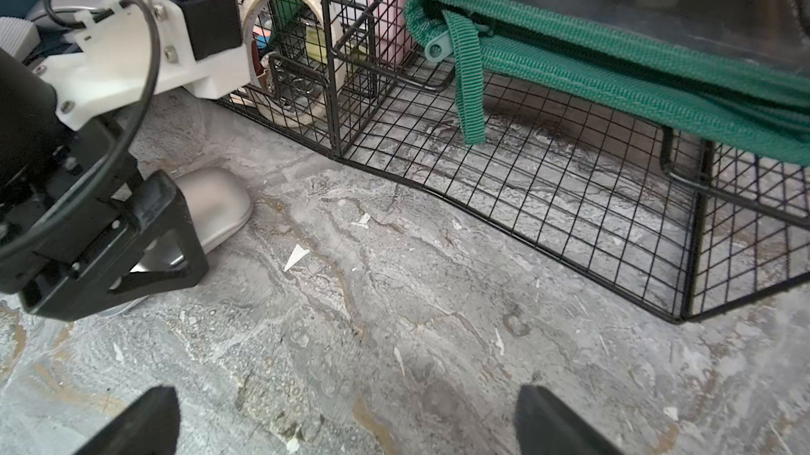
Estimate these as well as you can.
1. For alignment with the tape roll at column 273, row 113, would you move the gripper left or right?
left
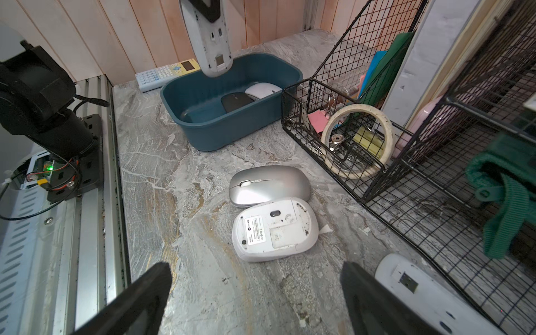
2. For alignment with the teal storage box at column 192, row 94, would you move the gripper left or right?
left
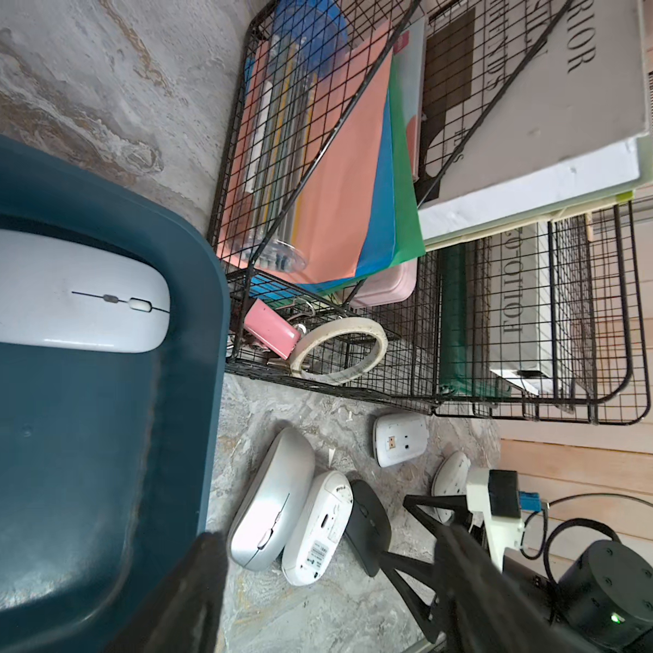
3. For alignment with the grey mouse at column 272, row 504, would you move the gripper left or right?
left
